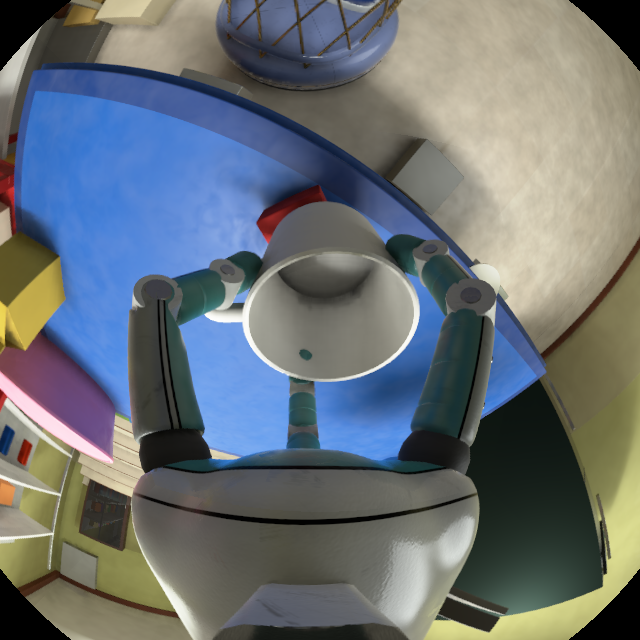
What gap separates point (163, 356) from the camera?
0.054 meters

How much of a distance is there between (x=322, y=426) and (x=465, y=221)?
1.048m

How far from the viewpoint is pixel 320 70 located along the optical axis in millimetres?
431

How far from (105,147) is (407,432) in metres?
0.826

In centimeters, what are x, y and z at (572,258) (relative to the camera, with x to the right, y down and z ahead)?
(174.9, -42.6, 99.9)

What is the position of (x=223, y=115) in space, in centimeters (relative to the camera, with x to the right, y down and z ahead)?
(-8.6, -18.2, 15.2)

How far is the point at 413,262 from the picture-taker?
100 mm

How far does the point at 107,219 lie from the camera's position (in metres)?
0.198

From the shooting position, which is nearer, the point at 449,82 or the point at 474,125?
the point at 449,82

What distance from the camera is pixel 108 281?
254 millimetres

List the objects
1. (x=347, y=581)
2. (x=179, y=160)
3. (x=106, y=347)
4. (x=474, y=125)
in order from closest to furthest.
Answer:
1. (x=347, y=581)
2. (x=179, y=160)
3. (x=106, y=347)
4. (x=474, y=125)

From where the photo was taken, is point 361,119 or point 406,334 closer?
point 406,334

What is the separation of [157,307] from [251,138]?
192 mm

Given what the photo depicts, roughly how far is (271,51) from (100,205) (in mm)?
617

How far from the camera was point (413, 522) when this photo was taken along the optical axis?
0.025 m

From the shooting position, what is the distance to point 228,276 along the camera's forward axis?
0.307 feet

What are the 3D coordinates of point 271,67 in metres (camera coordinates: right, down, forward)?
(-0.137, -0.714, 0.415)

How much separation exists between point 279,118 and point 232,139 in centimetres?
4.9

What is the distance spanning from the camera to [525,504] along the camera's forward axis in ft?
2.245

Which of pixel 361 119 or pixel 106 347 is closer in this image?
pixel 106 347

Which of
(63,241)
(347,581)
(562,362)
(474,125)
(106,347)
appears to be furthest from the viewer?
(562,362)

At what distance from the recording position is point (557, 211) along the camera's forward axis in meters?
0.815

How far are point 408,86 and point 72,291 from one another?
113.9 centimetres
